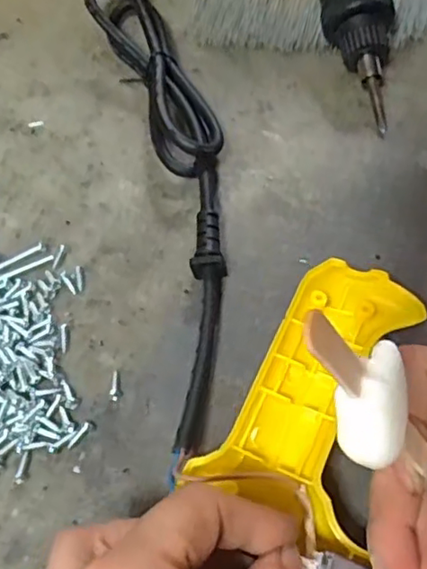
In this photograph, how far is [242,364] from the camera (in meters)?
0.28

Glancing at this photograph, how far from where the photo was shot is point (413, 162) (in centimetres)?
33.2

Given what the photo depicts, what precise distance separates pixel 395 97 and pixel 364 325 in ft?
0.56

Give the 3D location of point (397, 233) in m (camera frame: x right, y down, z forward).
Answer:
(0.096, -0.027, 0.310)

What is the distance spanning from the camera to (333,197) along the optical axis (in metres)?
0.33

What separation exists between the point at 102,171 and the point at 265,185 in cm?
9.5

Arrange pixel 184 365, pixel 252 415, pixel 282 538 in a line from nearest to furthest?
1. pixel 282 538
2. pixel 252 415
3. pixel 184 365

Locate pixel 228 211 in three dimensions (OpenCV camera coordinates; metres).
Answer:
(0.008, -0.040, 0.325)

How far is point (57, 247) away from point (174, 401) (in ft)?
0.35

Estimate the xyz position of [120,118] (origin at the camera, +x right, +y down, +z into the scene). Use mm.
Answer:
(-57, -102, 369)

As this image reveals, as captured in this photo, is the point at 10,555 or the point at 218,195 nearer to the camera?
the point at 10,555

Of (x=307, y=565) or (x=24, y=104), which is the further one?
(x=24, y=104)

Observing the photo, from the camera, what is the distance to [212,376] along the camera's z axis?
0.28 meters

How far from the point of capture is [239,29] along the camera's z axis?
1.253 feet

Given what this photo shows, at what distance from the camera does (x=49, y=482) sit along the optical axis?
0.865 ft

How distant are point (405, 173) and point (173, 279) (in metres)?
0.14

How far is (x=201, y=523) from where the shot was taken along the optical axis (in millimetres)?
171

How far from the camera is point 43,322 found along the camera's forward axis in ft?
0.98

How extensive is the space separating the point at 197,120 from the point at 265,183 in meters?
0.05

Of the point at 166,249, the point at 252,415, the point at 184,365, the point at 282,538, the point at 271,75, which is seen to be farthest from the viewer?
the point at 271,75

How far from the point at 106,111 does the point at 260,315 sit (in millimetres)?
169

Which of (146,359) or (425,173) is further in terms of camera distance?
(425,173)

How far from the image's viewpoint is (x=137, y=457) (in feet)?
0.87
